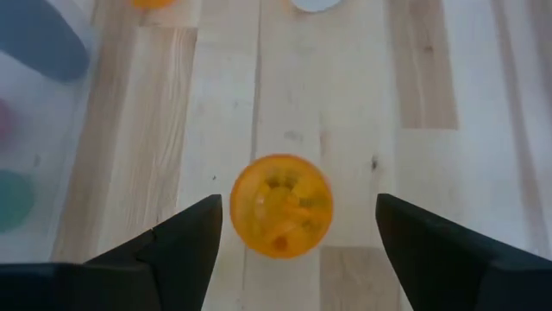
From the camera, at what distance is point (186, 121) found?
0.616ft

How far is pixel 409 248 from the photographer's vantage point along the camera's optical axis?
0.279 feet

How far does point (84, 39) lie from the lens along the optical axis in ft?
0.670

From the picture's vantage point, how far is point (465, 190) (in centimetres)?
17.5

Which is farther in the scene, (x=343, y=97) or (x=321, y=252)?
(x=343, y=97)

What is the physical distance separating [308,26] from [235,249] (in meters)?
0.165

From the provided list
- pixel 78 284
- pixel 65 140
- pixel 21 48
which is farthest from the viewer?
pixel 65 140

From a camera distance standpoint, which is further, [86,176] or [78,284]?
[86,176]

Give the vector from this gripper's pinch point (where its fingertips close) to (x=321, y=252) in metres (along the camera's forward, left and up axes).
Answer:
(0.057, -0.016, -0.037)

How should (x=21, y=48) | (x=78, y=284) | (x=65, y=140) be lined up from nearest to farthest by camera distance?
(x=78, y=284)
(x=21, y=48)
(x=65, y=140)

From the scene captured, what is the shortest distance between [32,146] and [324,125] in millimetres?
195

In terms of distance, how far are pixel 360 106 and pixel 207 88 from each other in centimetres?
10.6

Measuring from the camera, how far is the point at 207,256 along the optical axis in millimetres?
88

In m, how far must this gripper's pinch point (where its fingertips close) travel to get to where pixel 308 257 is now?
0.069

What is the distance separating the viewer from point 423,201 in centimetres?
17.3

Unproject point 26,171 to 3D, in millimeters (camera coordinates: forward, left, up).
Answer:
(180, 164, -8)

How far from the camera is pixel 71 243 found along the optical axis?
6.65 inches

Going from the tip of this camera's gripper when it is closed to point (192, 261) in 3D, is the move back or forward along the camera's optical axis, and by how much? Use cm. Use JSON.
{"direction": "back", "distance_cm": 3.3}

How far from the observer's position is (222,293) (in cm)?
16.2

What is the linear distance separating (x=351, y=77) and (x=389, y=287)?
137 millimetres

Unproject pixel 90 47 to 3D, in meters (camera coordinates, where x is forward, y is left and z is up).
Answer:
(0.203, 0.137, 0.082)

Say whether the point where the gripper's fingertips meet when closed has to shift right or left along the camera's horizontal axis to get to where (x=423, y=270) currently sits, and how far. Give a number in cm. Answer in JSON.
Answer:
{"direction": "right", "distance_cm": 3.1}

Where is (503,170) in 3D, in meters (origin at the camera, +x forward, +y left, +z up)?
(0.178, -0.145, -0.008)

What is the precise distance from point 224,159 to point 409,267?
4.97 inches

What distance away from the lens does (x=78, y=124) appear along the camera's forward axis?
0.188 meters

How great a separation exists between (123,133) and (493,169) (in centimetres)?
24.4
